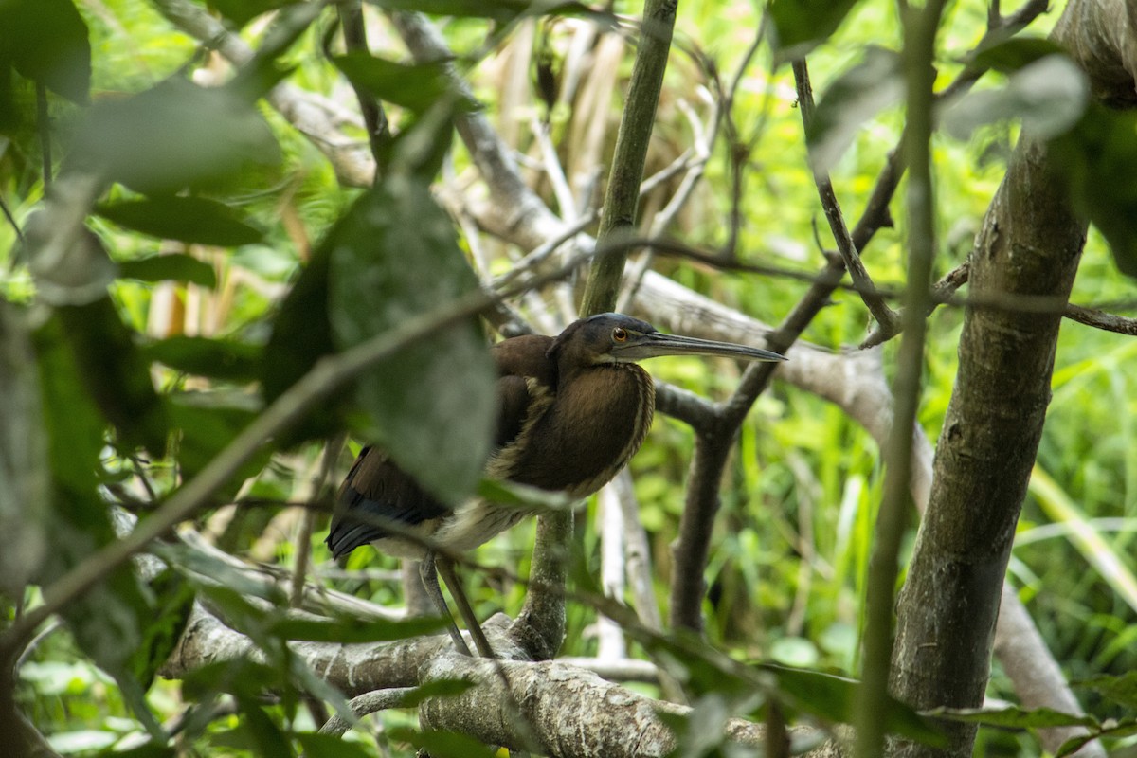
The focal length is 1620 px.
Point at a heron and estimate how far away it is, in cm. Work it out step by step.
Location: (533, 446)
Edges: (335, 556), (697, 337)
Size in pixels = sqrt((697 - 335)**2 + (556 - 337)**2) = 423 px
Physical size ~ 37.0 cm
Depth = focal length * physical size / size in pixels = 1620 * 37.0 / 423 = 141.7 cm
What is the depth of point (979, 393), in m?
0.990
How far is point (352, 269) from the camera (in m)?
0.669
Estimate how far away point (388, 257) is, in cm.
67.1
